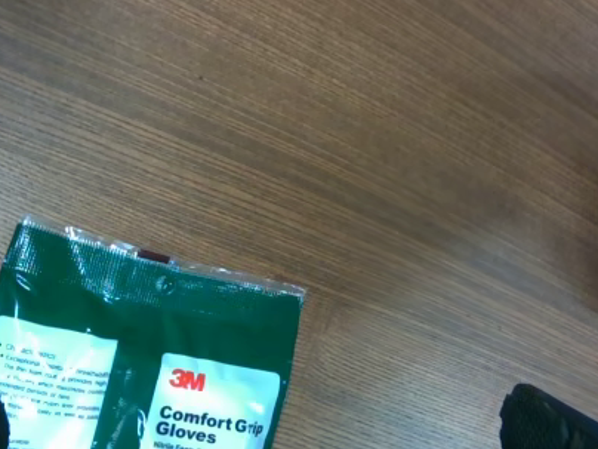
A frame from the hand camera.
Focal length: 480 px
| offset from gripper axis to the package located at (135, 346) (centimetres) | 5.3 left and 6.2 down |
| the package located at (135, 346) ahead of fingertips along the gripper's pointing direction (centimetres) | 10.0 |
